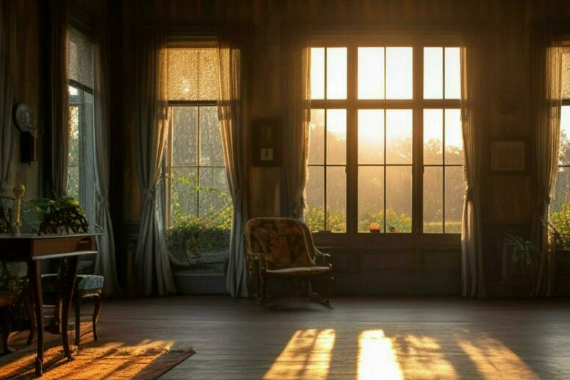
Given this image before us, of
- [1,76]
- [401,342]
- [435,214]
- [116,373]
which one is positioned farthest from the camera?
[435,214]

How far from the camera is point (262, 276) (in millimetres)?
7881

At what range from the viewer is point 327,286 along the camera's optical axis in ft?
26.7

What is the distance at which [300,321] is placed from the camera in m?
6.92

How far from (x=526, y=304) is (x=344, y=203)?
247cm

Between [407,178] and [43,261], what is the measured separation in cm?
406

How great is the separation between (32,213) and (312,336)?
3.03 metres

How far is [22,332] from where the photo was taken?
640 cm

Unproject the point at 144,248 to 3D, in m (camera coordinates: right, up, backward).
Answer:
(-1.59, -0.68, -9.20)

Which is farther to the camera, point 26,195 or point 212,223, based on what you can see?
point 212,223

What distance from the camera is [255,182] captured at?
9.22m

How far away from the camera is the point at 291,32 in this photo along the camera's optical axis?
30.3ft

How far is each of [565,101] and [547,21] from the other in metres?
0.94

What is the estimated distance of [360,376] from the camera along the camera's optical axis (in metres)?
4.38

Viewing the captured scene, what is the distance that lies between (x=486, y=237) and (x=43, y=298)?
4955 mm

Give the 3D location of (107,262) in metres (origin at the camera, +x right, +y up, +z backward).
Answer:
(-1.96, -0.82, -8.96)

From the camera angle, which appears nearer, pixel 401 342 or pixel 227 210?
pixel 401 342

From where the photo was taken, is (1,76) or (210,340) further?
(1,76)

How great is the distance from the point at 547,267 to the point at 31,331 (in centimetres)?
555

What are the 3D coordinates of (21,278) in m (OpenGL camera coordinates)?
(-2.11, -0.72, -6.58)

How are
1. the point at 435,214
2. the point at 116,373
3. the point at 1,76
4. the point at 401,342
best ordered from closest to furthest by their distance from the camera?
1. the point at 116,373
2. the point at 401,342
3. the point at 1,76
4. the point at 435,214

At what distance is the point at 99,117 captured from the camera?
29.7 ft

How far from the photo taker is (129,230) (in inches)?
369
